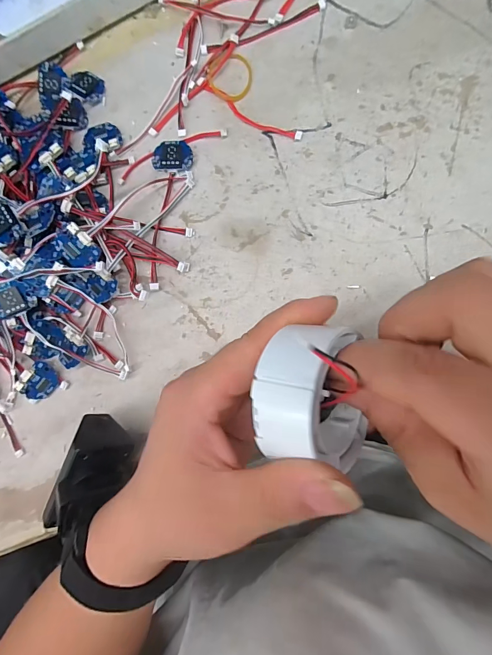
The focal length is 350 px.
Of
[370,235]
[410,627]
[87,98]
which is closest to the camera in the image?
[410,627]

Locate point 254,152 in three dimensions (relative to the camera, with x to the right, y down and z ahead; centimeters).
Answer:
(0.6, -12.2, 24.2)

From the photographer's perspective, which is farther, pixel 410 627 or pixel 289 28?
pixel 289 28

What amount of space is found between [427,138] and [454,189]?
1.53 inches

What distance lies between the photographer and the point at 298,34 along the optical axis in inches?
9.47

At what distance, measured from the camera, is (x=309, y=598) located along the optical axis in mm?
168

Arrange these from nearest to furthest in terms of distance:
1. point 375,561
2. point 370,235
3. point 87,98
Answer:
point 375,561 < point 370,235 < point 87,98

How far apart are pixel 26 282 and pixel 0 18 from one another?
0.617 feet

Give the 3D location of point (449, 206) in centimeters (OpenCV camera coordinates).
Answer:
(13.0, -7.8, 22.1)

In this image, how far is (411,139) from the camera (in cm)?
22.8

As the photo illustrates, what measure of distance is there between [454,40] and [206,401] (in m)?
0.28

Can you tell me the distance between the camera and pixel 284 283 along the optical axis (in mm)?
232

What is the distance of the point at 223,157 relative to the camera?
0.24 meters

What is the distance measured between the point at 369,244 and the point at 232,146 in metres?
0.12

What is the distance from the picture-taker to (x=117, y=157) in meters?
0.25

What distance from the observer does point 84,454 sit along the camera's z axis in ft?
0.63

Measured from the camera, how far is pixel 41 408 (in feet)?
0.83

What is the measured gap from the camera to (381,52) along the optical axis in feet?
0.77

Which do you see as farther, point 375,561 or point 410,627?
point 375,561

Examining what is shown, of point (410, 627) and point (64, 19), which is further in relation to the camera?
point (64, 19)

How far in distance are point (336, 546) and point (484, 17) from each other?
1.151ft

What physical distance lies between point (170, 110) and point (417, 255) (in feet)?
0.66

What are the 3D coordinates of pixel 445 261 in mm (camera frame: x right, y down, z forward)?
(127, -42, 220)
